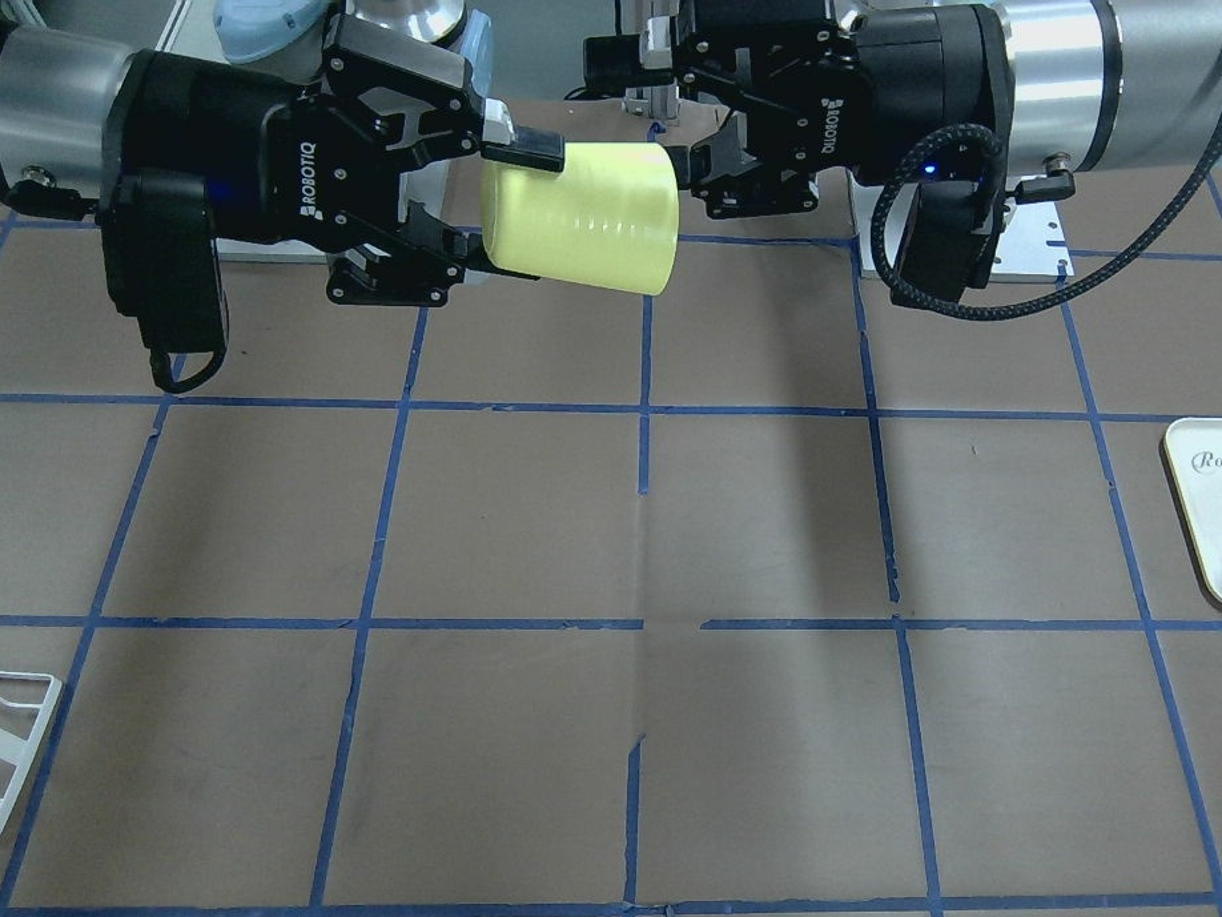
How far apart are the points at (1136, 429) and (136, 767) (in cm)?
99.6
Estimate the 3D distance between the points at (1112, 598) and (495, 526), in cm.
59.9
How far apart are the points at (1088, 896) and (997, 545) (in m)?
0.32
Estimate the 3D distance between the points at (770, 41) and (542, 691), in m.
0.60
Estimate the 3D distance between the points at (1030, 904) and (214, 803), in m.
0.67
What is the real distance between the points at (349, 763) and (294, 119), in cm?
55.8
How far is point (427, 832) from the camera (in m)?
0.76
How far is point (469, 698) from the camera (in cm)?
80.9
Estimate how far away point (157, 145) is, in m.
0.38
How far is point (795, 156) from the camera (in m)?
0.43
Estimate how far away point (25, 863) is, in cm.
72.9
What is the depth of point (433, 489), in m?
0.91
